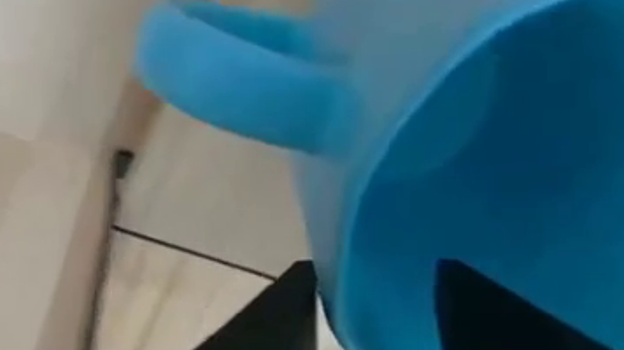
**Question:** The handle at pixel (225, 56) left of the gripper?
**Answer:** Yes

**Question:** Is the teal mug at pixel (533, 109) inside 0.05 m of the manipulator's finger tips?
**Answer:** No

